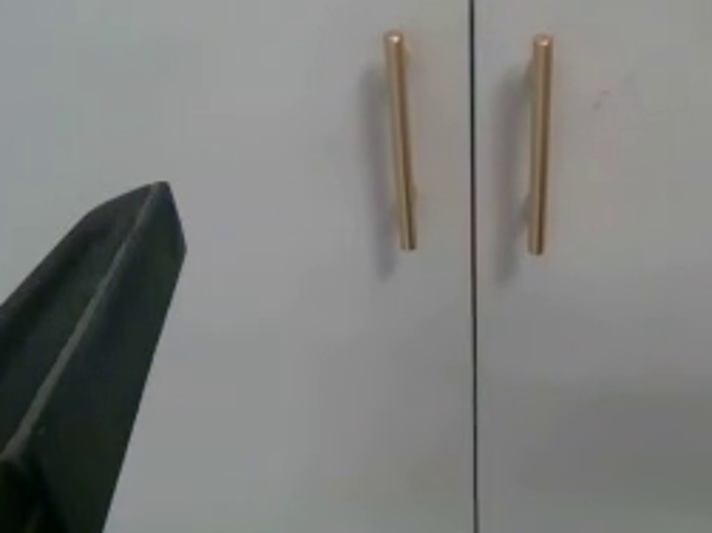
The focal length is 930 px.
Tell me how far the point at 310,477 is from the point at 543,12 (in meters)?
0.433

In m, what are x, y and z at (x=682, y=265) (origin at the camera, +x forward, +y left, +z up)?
(0.569, -0.206, 0.001)

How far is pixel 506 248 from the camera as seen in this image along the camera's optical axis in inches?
22.73

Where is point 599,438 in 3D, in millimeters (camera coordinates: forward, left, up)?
(684, -183, -128)

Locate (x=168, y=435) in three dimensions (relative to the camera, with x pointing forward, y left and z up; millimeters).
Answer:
(739, 141, -129)

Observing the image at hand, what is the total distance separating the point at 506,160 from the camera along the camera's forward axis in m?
0.536

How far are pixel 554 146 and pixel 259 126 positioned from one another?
16.9 cm

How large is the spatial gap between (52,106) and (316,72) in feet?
0.518

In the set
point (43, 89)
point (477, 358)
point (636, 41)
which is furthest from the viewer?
point (477, 358)

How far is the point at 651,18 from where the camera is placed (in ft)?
1.528

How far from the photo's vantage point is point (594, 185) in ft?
1.763

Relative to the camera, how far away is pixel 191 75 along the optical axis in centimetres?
52.8

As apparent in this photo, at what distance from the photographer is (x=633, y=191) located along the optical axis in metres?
0.536

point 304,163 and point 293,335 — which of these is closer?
point 304,163

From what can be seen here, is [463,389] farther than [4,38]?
Yes

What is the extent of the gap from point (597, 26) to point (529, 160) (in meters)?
0.091

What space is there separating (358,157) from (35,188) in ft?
0.671

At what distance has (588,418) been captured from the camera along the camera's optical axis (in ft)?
2.203

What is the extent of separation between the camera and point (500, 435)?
695 millimetres

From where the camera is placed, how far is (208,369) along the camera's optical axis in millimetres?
685

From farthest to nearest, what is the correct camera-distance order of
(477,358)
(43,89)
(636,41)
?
(477,358), (43,89), (636,41)

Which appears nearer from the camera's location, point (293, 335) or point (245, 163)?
point (245, 163)

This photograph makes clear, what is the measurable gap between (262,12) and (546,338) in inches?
11.23
